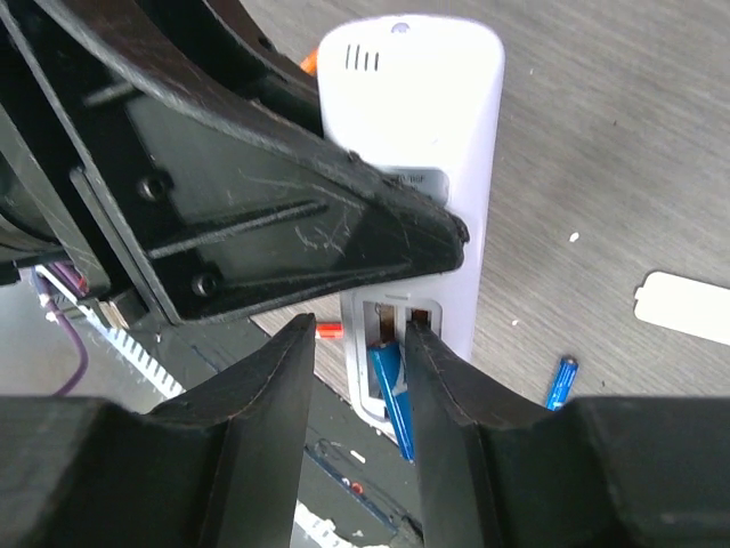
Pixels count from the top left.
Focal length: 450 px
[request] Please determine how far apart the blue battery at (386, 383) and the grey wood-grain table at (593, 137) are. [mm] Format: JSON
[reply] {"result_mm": 187}
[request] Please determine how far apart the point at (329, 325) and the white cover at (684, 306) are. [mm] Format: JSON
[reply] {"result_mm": 216}
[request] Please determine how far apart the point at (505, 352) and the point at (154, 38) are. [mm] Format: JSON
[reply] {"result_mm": 249}
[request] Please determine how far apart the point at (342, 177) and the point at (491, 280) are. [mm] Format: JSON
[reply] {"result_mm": 194}
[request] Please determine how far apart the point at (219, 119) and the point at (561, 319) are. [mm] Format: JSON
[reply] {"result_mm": 231}
